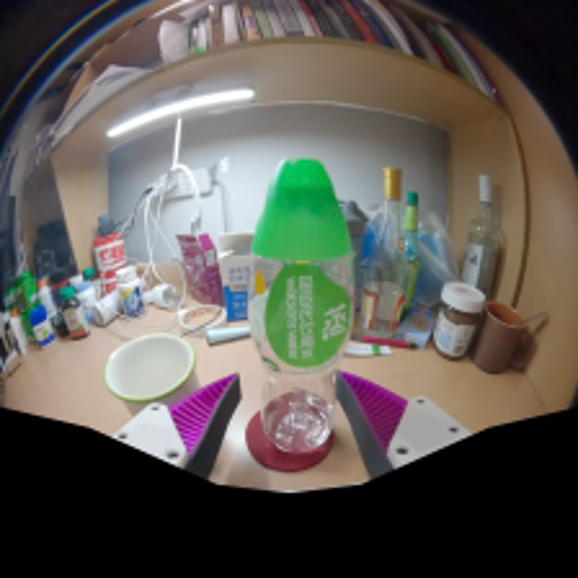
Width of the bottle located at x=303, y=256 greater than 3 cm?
yep

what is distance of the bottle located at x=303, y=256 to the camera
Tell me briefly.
Its depth is about 10.6 cm.

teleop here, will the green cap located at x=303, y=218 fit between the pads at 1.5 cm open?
nope

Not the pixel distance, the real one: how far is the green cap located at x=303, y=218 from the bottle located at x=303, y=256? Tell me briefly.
That's roughly 1.8 cm.

